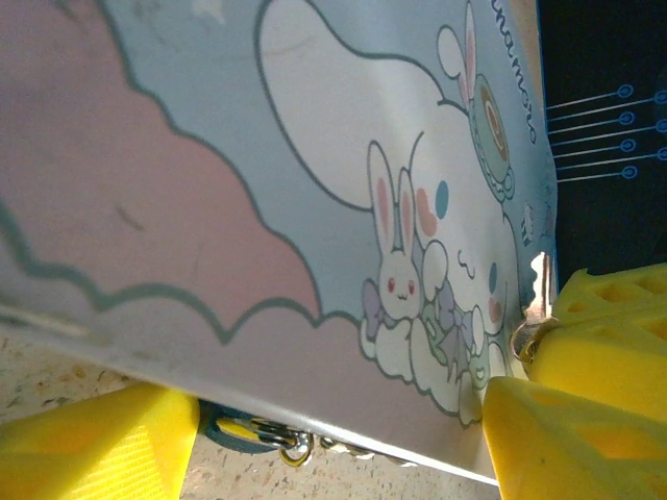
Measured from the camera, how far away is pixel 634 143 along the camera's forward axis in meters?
0.549

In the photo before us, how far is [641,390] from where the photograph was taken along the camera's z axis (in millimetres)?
90

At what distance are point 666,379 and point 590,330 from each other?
0.017 metres

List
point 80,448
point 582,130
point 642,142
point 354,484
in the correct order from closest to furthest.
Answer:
1. point 80,448
2. point 354,484
3. point 642,142
4. point 582,130

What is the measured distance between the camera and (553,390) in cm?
8.0

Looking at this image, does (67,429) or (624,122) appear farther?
(624,122)

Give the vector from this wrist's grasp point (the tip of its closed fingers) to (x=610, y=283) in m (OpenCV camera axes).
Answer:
(0.080, -0.024, 0.025)

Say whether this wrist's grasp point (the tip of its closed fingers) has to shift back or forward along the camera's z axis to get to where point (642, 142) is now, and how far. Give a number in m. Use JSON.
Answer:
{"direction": "forward", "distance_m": 0.450}

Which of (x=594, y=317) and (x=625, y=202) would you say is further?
(x=625, y=202)

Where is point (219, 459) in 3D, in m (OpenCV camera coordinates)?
(-0.035, 0.064, 0.123)

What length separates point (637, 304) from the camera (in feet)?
0.348

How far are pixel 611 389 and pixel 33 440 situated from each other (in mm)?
117

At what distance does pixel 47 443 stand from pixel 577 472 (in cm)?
8.2

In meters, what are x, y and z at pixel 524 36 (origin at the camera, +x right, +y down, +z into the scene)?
(0.225, -0.250, 0.472)

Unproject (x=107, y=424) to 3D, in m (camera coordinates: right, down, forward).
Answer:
(-0.038, 0.030, 0.068)

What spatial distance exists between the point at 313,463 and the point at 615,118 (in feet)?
2.052

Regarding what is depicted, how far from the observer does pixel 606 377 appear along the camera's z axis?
9.4 centimetres

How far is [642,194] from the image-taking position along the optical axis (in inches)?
21.67

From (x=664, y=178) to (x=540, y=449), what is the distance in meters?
0.630

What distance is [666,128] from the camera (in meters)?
0.527

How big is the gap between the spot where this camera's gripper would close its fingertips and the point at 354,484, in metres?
0.108

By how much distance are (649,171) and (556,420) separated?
62.7 cm

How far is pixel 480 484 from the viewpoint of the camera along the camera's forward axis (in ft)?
0.976

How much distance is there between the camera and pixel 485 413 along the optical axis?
0.305 feet

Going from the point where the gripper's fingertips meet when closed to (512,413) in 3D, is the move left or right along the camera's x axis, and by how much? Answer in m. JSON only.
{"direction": "right", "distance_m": 0.034}

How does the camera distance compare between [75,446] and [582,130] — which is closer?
[75,446]

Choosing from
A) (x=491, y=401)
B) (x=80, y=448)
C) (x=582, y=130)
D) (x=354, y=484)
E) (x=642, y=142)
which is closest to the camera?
(x=80, y=448)
